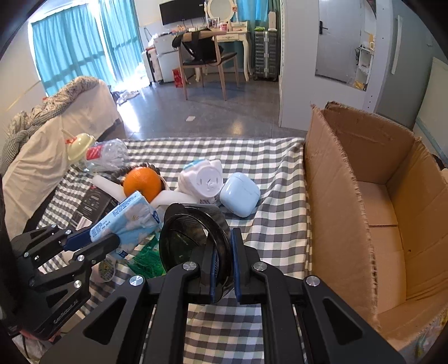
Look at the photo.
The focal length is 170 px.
### First claim: the white plug adapter is nearer the camera than the black tape roll. Second claim: the black tape roll is nearer the camera than the white plug adapter. Which is false, the first claim or the second claim?
The first claim

### Is it true that the white plug adapter is closer to the camera than the black tape roll?
No

